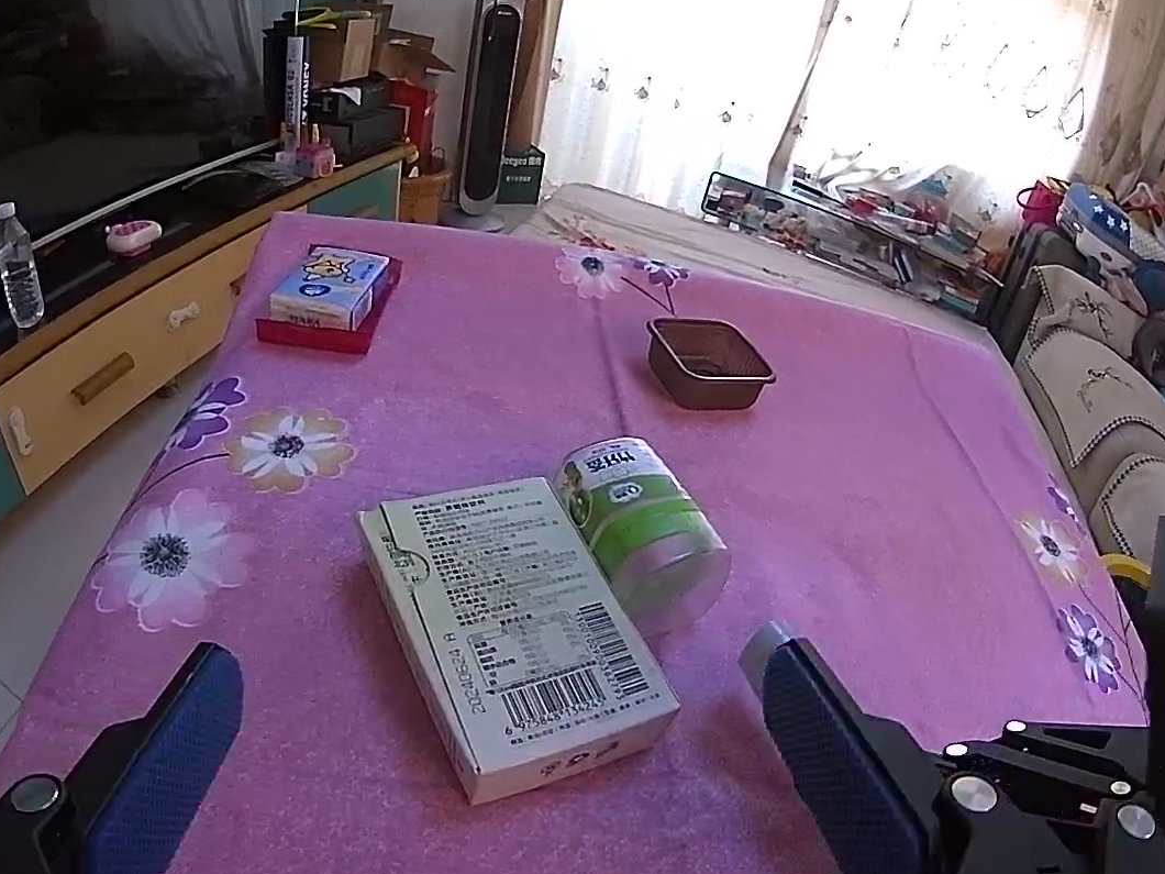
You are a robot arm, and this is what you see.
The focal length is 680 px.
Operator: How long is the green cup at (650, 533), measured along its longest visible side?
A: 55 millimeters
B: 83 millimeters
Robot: B
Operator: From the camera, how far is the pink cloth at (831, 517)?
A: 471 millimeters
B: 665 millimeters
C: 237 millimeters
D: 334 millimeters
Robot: D
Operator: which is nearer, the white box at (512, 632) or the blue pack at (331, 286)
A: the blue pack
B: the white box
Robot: B
